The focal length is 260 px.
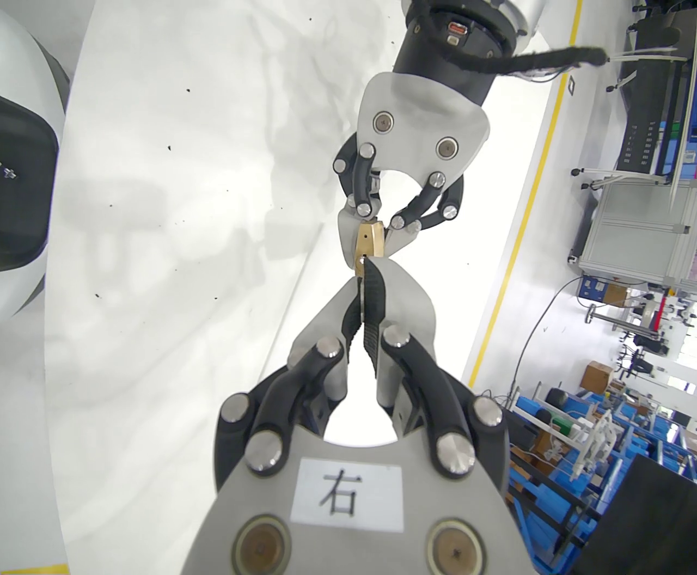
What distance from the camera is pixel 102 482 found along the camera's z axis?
23.3 centimetres

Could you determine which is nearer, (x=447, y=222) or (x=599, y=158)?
(x=447, y=222)

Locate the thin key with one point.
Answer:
(361, 286)

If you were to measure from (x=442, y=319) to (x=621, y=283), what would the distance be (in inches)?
150.12

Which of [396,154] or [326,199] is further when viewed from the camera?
[326,199]

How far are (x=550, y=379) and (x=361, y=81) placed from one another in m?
4.57

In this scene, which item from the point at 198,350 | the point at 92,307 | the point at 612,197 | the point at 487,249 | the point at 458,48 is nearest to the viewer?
the point at 458,48

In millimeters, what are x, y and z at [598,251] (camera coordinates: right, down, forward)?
(2670, -285, 2652)

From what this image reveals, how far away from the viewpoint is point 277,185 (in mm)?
255

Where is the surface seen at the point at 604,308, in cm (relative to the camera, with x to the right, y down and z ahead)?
(438.0, 53.5, 423.1)

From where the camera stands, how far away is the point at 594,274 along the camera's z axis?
291.5cm

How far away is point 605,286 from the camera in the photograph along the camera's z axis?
10.227 ft

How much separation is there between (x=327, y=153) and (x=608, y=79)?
159.41 inches

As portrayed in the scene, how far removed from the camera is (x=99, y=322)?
0.676ft

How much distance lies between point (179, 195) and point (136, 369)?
0.17 meters

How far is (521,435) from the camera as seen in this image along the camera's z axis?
6.380 feet

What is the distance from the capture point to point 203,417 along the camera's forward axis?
10.65 inches

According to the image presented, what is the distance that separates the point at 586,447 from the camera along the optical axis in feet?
7.06
